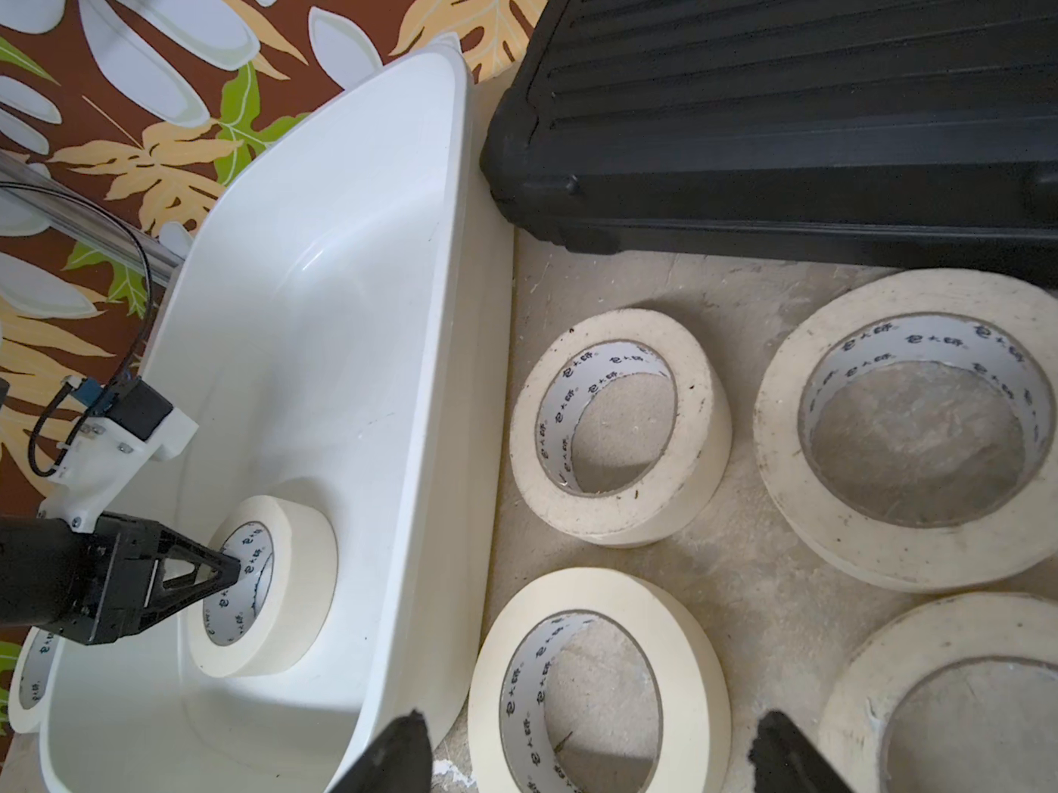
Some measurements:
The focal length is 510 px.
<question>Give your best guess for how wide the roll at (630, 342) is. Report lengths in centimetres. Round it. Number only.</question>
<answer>12</answer>
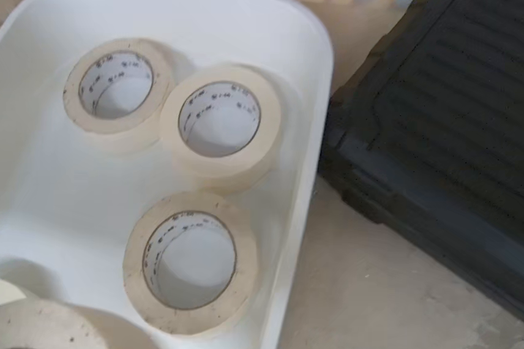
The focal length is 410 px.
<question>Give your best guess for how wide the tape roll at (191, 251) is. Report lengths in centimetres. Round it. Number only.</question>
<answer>11</answer>
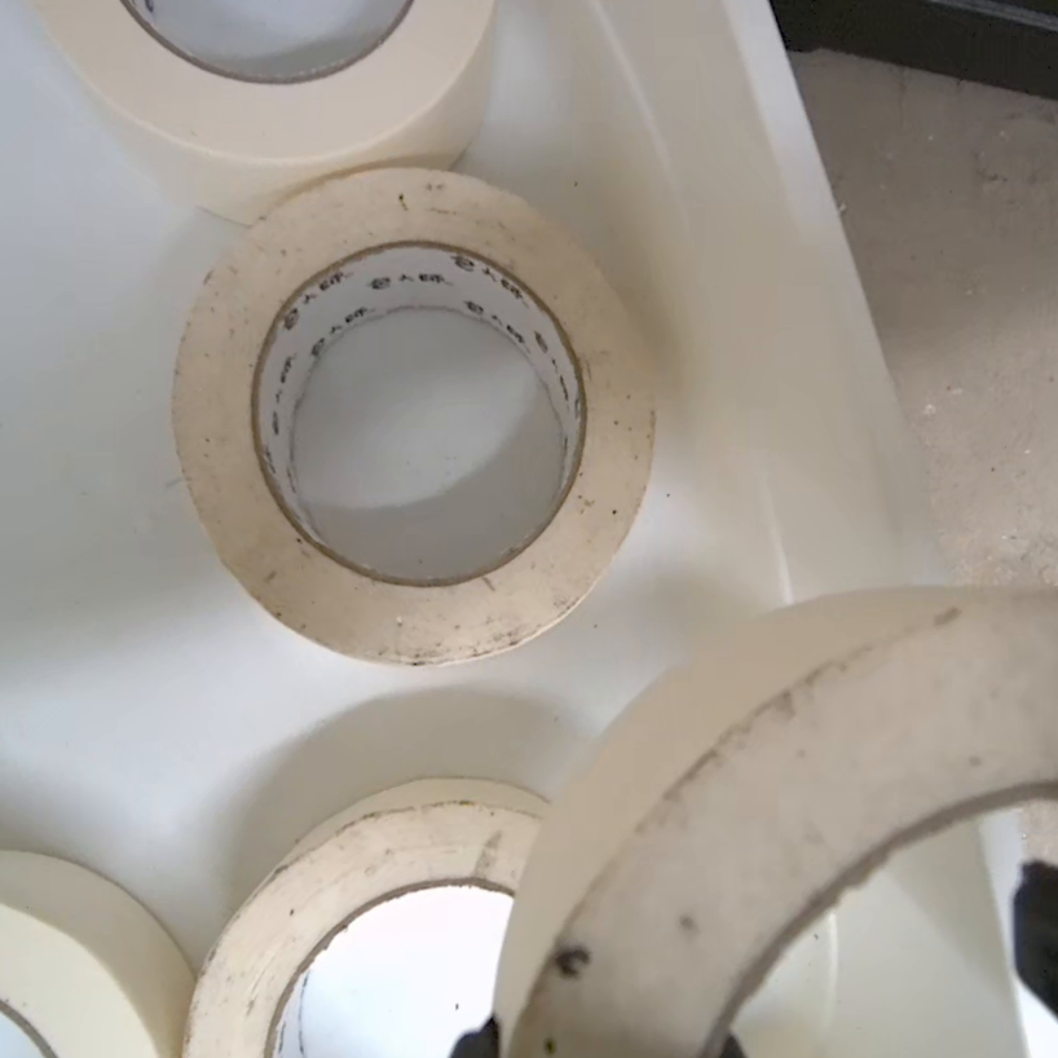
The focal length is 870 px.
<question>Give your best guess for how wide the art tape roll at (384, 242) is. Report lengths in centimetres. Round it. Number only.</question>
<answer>11</answer>
